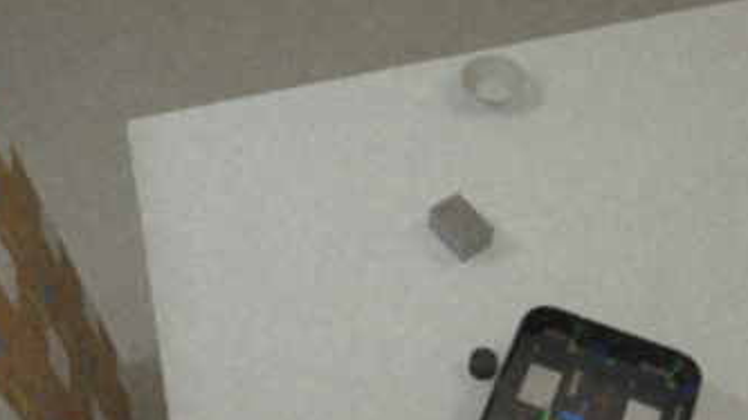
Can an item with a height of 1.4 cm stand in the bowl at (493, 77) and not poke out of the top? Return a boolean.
true
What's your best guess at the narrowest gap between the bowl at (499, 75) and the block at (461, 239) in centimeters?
16.0
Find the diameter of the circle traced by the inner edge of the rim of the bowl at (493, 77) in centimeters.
8.3
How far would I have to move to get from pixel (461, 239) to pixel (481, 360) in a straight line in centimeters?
15.0
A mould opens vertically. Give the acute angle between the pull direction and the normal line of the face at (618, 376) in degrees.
0
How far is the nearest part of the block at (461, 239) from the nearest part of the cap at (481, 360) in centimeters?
12.4
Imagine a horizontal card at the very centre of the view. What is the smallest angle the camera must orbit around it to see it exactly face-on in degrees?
38
